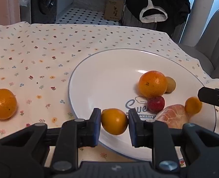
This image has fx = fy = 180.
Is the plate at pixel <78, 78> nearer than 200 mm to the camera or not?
nope

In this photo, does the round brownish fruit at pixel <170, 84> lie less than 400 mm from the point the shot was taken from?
yep

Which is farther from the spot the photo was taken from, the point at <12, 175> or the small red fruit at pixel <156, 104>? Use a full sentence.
Between the point at <12, 175> and the small red fruit at pixel <156, 104>, the one lying at greater depth is the small red fruit at pixel <156, 104>.

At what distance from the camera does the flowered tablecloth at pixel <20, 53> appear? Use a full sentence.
The distance between the camera and the flowered tablecloth at pixel <20, 53> comes out to 317 mm.

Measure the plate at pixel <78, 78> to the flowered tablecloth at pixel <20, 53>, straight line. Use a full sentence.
The actual distance between the plate at pixel <78, 78> and the flowered tablecloth at pixel <20, 53> is close to 159 mm.

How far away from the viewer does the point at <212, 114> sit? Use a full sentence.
The camera is separated from the point at <212, 114> by 223 mm.

